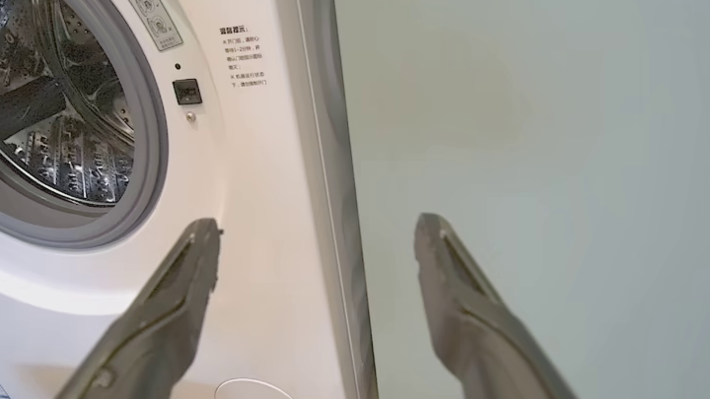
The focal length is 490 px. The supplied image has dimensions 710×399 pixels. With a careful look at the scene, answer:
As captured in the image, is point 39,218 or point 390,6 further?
point 39,218

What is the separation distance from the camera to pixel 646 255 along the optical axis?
41.0 cm

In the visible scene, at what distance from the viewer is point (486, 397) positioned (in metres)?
0.072

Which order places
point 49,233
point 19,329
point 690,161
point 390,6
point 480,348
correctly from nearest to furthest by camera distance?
1. point 480,348
2. point 390,6
3. point 690,161
4. point 49,233
5. point 19,329

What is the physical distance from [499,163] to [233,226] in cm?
23.7

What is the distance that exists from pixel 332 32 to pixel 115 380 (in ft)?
1.055

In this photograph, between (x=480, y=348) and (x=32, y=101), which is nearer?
(x=480, y=348)

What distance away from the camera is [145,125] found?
0.414 metres

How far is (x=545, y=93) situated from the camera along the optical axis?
13.68 inches

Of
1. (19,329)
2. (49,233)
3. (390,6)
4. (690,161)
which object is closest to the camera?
(390,6)

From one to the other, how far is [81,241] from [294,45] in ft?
1.128

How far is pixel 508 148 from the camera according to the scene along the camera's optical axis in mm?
373

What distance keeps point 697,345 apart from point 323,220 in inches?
13.65

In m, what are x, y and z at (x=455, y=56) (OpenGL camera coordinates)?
(0.071, 0.101, -0.340)

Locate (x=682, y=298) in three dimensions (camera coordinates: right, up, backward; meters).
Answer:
(0.274, -0.082, -0.427)

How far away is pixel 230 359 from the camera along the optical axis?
544 millimetres

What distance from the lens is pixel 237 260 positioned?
462mm

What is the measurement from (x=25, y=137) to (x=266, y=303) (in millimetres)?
417

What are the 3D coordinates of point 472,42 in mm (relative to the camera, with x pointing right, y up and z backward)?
(82, 108, -333)

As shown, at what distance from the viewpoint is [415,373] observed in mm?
518

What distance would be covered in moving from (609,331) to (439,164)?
0.226 m

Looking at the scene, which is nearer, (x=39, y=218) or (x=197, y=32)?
(x=197, y=32)

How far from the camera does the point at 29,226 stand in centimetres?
51.1
